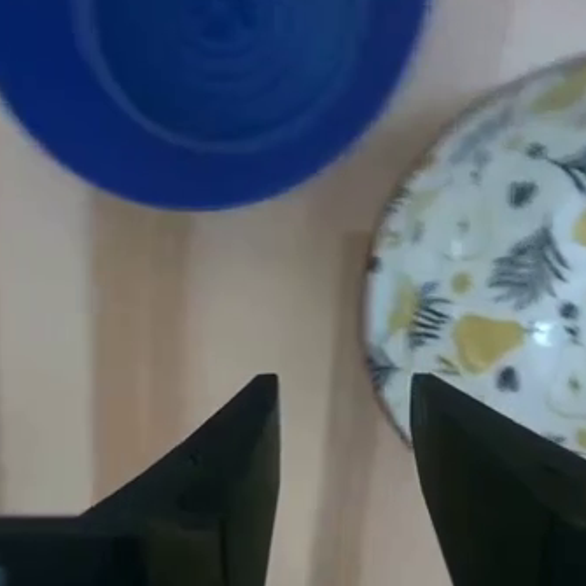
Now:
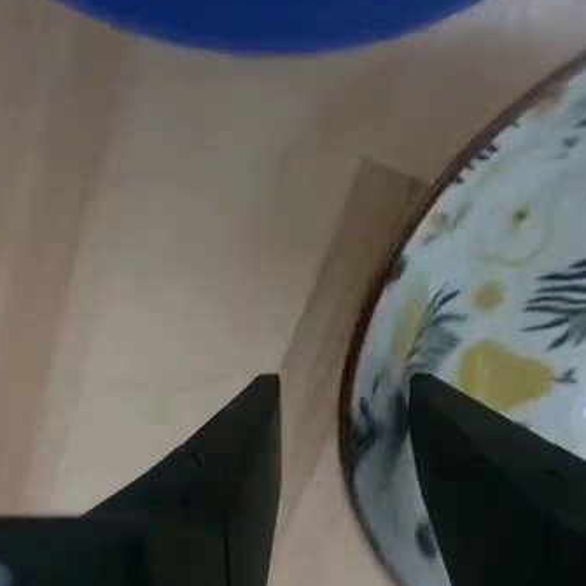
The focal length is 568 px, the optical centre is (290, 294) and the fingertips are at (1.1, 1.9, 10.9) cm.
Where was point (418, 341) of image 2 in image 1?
[415, 316]
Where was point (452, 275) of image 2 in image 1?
[428, 272]
